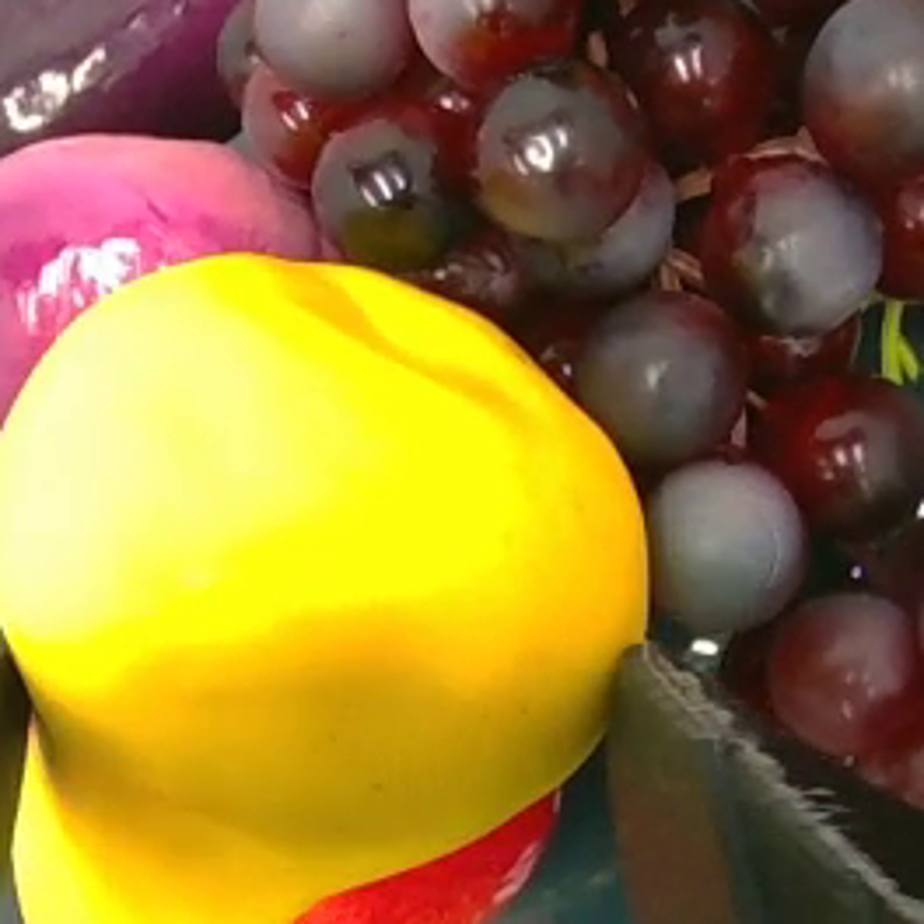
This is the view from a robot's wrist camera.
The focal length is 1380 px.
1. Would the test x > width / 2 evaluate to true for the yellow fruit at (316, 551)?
No
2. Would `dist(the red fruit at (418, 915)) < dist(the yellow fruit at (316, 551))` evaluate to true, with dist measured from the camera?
No
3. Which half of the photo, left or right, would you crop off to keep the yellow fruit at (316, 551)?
Right
